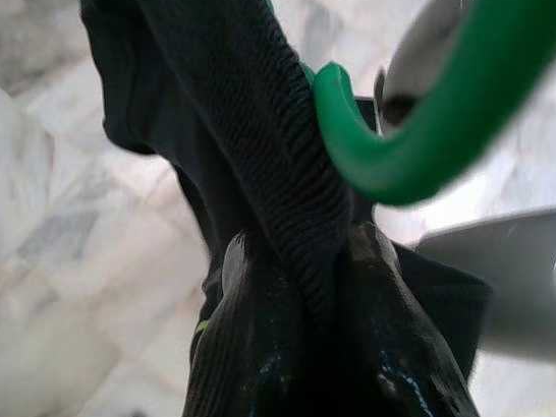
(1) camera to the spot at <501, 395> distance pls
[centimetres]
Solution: 86.2 cm
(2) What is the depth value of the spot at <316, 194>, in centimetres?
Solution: 6.7 cm
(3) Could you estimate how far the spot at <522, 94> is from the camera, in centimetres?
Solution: 6.6 cm
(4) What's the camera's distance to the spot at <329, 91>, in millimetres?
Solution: 68 mm
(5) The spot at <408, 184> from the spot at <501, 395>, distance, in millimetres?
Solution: 989 mm
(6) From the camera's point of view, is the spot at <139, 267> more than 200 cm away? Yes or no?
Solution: No
